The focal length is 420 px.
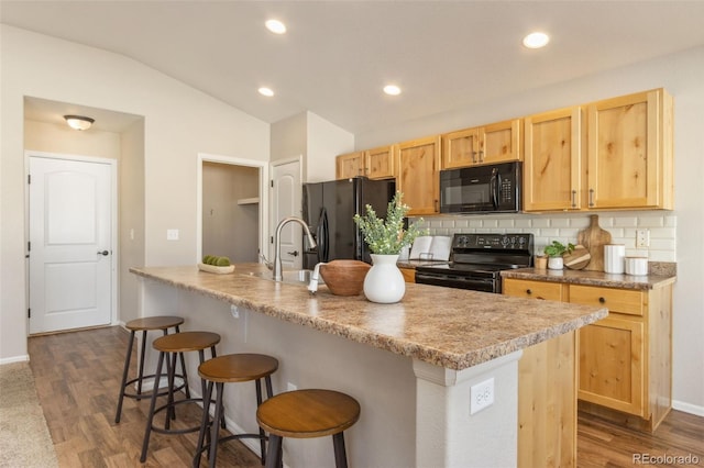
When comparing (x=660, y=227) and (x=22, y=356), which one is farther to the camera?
(x=22, y=356)

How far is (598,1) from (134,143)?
180 inches

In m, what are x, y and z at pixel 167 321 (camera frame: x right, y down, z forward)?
(-1.22, 0.58, 2.79)

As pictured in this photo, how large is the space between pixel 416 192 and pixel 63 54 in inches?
143

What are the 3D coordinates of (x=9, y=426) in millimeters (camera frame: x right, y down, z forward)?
(-2072, 1167, 2561)

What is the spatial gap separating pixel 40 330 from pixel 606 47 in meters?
6.07

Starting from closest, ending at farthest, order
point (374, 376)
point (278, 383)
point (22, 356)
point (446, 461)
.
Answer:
point (446, 461)
point (374, 376)
point (278, 383)
point (22, 356)

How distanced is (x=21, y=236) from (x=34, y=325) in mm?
1460

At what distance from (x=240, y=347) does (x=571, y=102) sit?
2.96 m

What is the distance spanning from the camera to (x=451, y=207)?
3693 mm

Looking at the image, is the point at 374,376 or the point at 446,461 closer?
the point at 446,461

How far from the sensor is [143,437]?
244 cm

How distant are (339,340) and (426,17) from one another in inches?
88.6

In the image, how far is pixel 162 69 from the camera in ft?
14.9

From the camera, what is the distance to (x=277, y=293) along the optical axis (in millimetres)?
1815

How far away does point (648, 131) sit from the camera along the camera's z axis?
8.66 ft

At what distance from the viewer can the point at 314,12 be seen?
301 centimetres

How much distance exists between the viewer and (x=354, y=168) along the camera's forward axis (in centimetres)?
463

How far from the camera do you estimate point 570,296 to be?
2.75 metres

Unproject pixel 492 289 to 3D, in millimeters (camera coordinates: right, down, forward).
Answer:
(1031, 408, 3113)

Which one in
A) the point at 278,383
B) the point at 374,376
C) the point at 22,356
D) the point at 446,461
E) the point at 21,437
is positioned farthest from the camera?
the point at 22,356

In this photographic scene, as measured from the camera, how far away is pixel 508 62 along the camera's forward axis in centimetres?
315

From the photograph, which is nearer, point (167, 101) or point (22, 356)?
point (22, 356)
